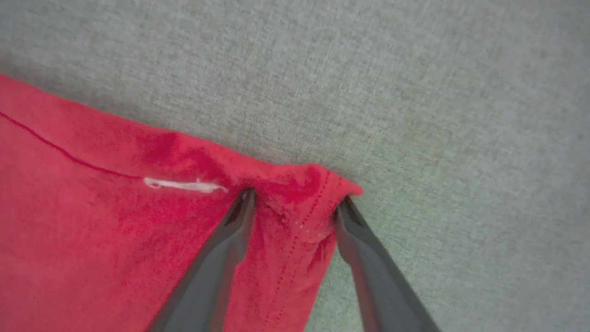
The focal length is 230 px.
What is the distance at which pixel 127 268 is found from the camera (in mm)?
95

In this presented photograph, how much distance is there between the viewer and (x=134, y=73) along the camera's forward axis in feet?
0.262

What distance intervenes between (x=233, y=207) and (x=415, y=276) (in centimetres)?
8.8

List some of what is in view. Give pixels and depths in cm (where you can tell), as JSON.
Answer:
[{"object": "garment", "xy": [92, 222], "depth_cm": 8.9}, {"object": "short white thread", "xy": [185, 185]}]

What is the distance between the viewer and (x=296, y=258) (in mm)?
98

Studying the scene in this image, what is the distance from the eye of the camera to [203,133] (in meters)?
0.086

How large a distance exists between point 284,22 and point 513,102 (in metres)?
0.098

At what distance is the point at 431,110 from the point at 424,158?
19 millimetres

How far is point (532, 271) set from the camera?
10.8cm

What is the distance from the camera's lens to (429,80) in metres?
0.086

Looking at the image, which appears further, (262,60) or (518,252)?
(518,252)

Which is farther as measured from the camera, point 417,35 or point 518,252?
point 518,252

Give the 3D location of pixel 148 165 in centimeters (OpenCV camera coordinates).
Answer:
(-5.7, 0.0, 8.7)

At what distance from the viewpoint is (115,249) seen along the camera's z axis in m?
0.093

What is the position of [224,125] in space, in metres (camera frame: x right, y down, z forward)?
(-0.026, -0.015, 0.085)

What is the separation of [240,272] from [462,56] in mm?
127

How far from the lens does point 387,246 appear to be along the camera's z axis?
99 millimetres
